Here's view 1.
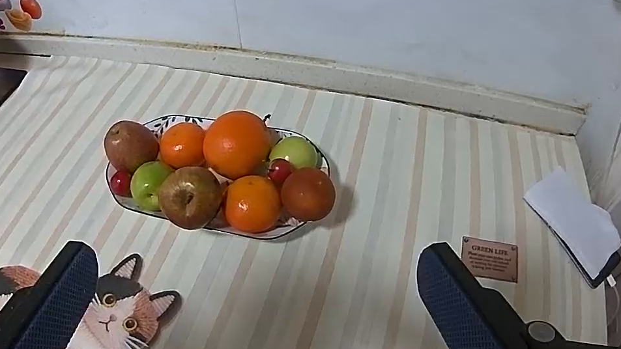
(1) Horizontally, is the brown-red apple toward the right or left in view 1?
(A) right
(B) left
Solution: B
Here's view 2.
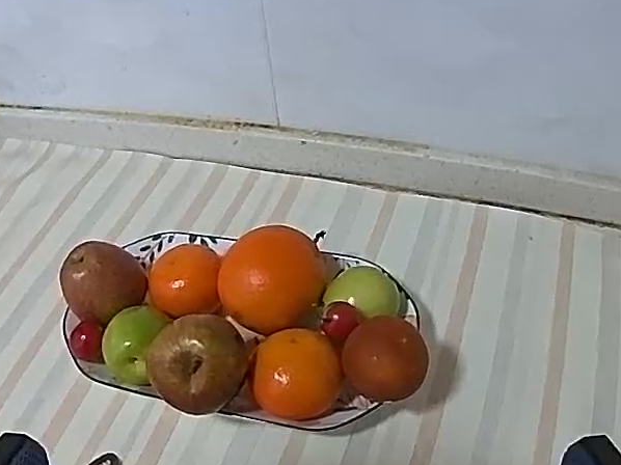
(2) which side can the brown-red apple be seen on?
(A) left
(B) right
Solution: A
